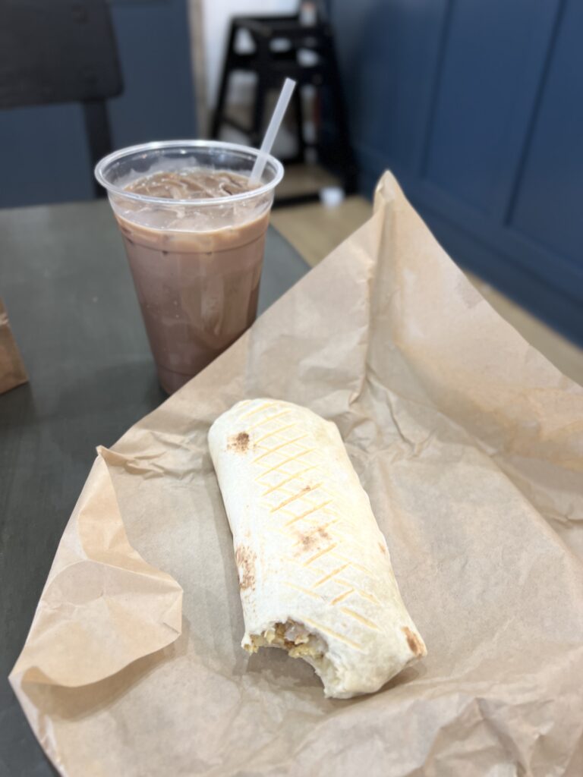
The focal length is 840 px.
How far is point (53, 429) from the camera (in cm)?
46.0
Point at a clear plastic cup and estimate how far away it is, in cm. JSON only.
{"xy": [190, 250], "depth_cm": 42.8}
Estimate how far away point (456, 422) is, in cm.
47.5
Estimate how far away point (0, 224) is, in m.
0.64
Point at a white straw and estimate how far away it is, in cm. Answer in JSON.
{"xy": [272, 130], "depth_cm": 44.4}
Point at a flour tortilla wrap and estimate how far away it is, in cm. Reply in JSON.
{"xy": [309, 548], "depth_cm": 37.4}
